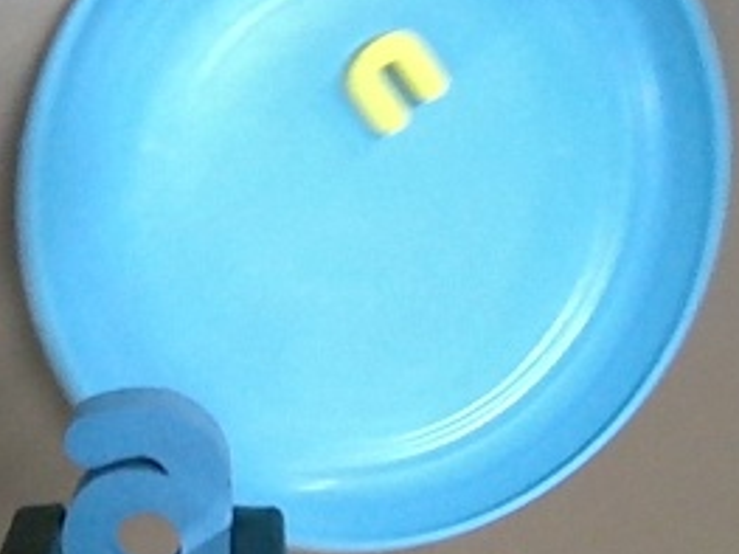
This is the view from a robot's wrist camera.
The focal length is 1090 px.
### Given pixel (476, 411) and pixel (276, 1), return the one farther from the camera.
pixel (476, 411)

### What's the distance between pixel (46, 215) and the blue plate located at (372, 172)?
roughly 9.2 cm

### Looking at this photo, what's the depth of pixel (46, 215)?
roughly 25.8 cm

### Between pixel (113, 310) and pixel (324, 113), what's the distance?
roughly 7.7 cm

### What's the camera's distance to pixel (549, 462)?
roughly 33.0 cm

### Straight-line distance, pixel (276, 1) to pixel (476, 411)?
roughly 13.3 cm

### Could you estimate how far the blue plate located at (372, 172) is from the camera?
roughly 30.3 cm

